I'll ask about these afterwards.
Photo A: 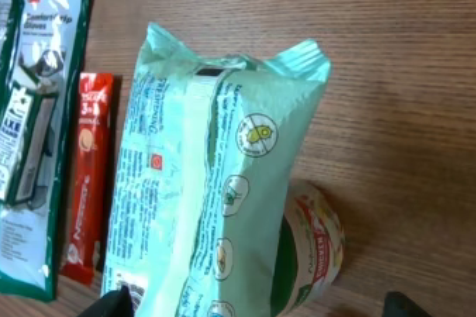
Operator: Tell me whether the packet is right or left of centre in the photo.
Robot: left
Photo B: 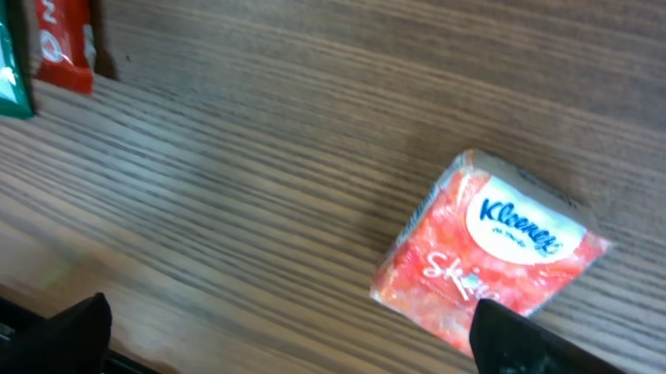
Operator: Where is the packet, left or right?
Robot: right
